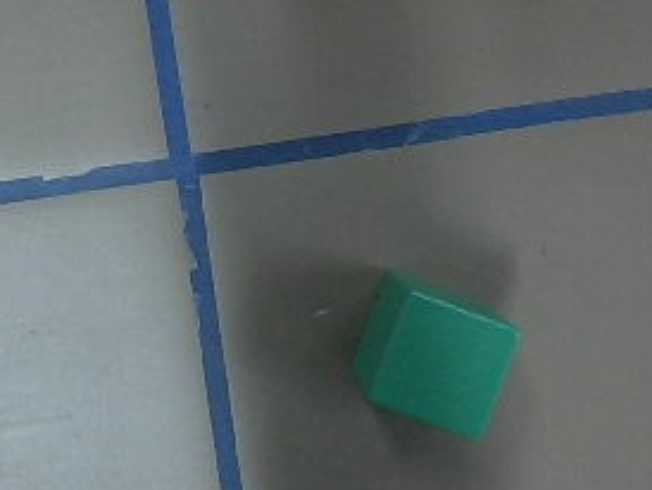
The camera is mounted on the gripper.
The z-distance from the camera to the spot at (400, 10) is 0.486 m.
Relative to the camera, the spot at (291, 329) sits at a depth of 0.503 m.
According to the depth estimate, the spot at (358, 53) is 0.487 m from the camera.
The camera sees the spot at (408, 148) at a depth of 0.497 m.
